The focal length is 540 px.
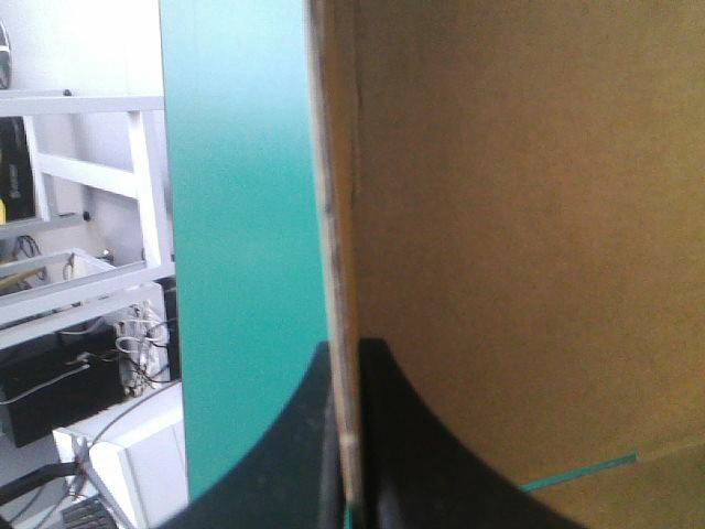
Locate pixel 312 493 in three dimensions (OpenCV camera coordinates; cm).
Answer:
(-0.4, 3.0, 6.5)

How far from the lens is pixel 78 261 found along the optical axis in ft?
8.320

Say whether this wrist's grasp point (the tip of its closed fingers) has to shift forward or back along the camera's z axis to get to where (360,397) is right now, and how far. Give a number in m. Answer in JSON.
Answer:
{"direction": "back", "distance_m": 0.022}

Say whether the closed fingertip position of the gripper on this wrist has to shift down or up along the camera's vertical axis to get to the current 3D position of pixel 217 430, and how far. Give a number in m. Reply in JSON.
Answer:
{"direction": "down", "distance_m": 0.154}

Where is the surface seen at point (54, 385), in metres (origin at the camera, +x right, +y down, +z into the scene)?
(-1.290, 0.650, 2.420)

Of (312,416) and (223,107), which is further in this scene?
(223,107)

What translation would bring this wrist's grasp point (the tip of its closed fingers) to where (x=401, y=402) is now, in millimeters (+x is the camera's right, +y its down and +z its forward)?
(7, -5, -31)

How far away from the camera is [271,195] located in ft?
1.342

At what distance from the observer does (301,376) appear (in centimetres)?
43.2

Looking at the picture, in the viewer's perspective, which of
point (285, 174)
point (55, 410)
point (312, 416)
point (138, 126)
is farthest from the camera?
point (55, 410)

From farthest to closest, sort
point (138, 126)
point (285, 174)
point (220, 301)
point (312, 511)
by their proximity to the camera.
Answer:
point (138, 126), point (220, 301), point (285, 174), point (312, 511)

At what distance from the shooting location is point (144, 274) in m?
1.768

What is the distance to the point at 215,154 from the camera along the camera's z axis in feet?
1.448

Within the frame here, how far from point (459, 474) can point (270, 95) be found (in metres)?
0.348

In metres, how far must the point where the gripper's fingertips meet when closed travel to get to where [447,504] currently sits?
0.059

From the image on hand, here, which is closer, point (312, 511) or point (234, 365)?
point (312, 511)

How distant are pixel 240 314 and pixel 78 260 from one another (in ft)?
7.770

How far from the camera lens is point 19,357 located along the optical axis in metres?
2.325

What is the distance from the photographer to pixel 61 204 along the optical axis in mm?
2575

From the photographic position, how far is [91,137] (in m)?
2.213

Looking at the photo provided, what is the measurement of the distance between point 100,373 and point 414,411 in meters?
2.766

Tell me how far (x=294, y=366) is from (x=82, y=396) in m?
2.453

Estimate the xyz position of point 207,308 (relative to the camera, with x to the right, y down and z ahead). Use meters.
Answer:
(-0.127, 0.064, 0.493)

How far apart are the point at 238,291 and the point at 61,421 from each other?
246.9 cm

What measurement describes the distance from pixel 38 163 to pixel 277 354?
247.2 cm

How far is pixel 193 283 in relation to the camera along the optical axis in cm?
49.7
